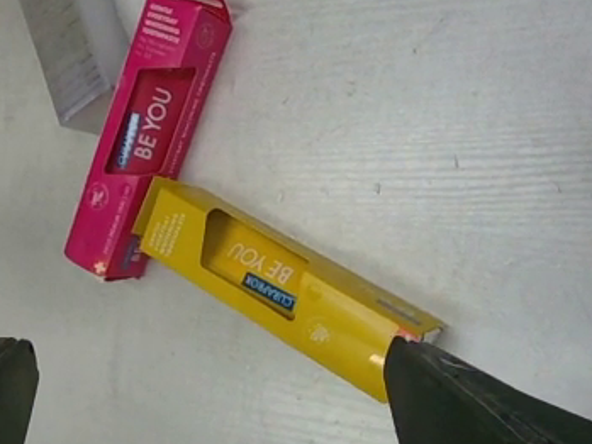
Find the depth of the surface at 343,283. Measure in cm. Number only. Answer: 32
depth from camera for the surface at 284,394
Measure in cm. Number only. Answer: 35
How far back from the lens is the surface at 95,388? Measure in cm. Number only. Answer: 41
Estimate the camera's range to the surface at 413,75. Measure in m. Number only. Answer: 0.33
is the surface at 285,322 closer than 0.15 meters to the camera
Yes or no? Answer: No
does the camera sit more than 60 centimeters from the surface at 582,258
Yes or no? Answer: No
